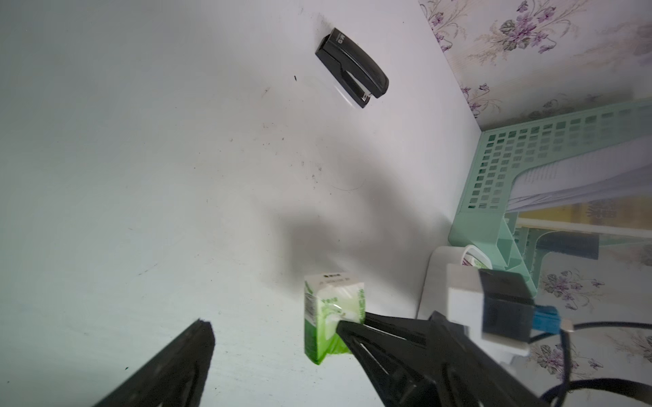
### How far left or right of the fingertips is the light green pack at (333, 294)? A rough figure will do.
Right: 1 cm

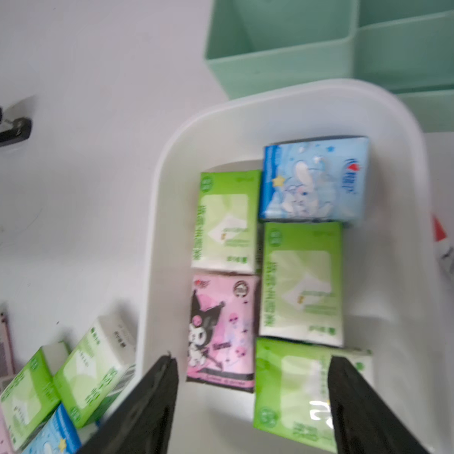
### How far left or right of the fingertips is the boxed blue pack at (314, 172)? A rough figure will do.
Right: 5 cm

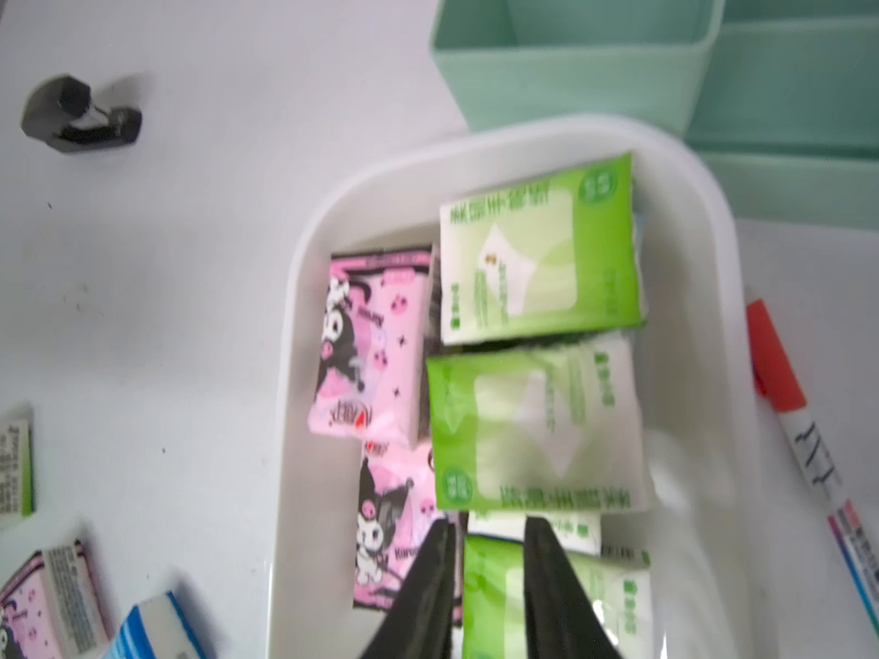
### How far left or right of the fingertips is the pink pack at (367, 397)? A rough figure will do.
Left: 4 cm

